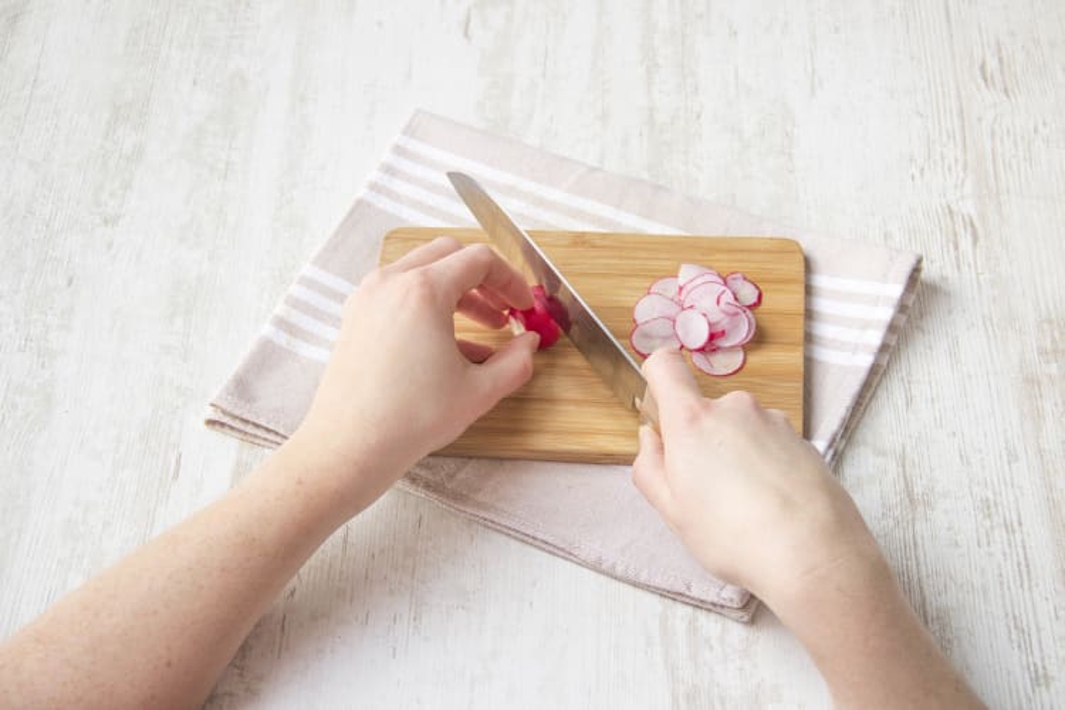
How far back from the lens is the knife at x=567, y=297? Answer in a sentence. Along the camera's viewing axis, the knife at x=567, y=297 is 861 millimeters out.
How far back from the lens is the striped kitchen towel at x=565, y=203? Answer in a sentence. Along the camera's viewing axis, the striped kitchen towel at x=565, y=203 is 960 millimeters out.
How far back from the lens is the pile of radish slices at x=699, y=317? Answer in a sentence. Along the camera's viewing axis, the pile of radish slices at x=699, y=317 is 875 millimeters out.
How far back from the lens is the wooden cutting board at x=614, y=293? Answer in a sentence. Along the camera's viewing axis, the wooden cutting board at x=614, y=293 is 906 millimeters out.
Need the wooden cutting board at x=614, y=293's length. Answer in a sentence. The longest measurement of the wooden cutting board at x=614, y=293 is around 218 millimeters.
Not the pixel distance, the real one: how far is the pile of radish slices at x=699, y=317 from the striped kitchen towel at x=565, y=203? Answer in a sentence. Measured in 3D, the distance from the pile of radish slices at x=699, y=317 to the striped kitchen towel at x=565, y=203 is 131 millimeters.
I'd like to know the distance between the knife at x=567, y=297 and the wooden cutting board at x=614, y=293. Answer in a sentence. Measured in 3D, the distance from the knife at x=567, y=297 to the wooden cutting board at x=614, y=293 is 53 millimeters.
